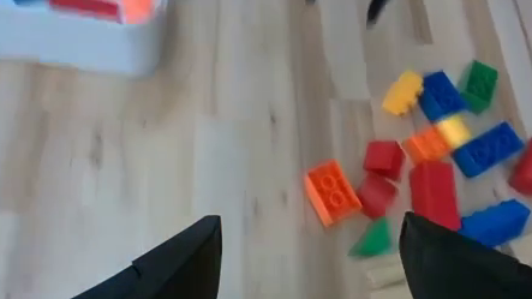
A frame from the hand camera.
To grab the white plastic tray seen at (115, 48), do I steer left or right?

Left, judging by the image.

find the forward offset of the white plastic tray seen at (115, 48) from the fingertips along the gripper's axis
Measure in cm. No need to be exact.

Roughly 23 centimetres ahead of the tips.

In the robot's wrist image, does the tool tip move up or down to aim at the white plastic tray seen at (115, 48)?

Up, toward the white plastic tray seen at (115, 48).

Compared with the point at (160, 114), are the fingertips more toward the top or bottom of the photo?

The fingertips are nearer the bottom of the photo than the point at (160, 114).

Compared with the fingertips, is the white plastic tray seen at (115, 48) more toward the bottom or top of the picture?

The white plastic tray seen at (115, 48) is nearer the top of the picture than the fingertips.

